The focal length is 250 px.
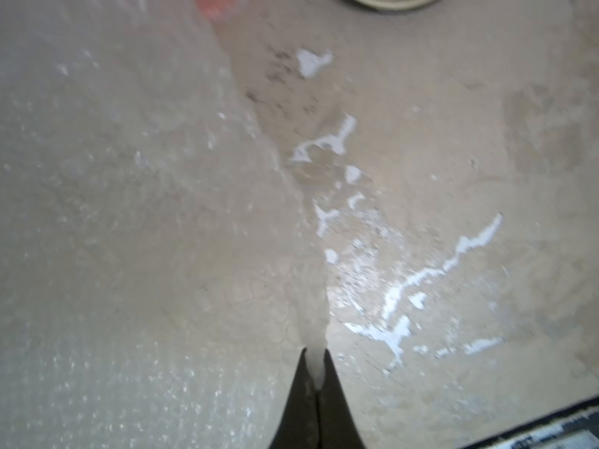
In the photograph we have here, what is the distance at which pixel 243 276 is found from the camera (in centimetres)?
24.0

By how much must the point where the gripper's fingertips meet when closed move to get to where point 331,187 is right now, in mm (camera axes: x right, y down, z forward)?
(24, -81, 133)

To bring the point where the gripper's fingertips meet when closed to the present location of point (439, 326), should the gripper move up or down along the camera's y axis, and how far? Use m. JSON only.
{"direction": "down", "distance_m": 0.043}

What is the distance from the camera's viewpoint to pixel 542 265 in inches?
9.02

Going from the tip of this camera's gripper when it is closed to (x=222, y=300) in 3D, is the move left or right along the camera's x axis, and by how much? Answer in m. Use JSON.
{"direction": "left", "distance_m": 0.078}

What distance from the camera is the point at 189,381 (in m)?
0.248

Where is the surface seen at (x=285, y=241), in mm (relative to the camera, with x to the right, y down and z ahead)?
(-12, 15, 236)

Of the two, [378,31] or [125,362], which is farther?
[125,362]

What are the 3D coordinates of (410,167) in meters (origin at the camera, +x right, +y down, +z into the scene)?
(0.102, -0.049, 0.224)

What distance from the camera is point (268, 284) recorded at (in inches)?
9.42

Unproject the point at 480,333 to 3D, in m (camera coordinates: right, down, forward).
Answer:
(0.176, 0.099, 0.234)

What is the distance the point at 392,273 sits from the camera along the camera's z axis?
0.233m

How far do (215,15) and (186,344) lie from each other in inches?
10.99

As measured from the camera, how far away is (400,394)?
0.243 m

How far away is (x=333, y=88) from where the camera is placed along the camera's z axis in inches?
8.70

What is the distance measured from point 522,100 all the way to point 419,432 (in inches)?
12.34

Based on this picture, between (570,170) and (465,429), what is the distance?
257 mm

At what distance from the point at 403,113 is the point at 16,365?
0.423m

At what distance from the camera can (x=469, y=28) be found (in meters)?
0.212

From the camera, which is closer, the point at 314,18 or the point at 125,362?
the point at 314,18

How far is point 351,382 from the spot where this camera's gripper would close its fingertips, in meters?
0.181

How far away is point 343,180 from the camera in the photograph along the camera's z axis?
0.227 m

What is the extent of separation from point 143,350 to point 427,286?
0.276 m

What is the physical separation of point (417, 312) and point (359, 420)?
11.5 cm
